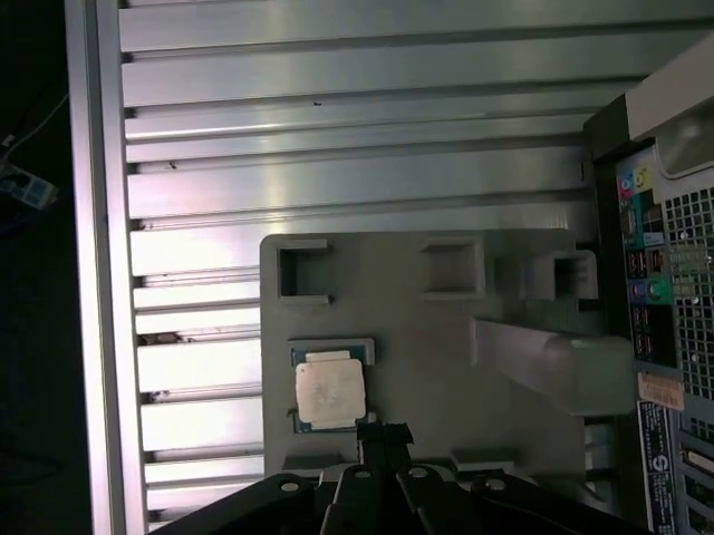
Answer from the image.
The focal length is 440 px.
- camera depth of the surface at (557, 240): 0.305 meters
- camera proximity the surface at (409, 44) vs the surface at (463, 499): the surface at (463, 499)
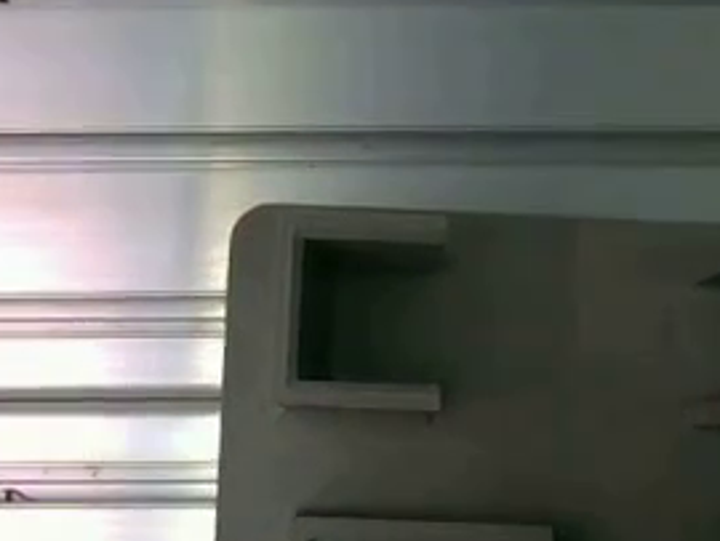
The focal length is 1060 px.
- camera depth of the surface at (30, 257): 0.253 meters
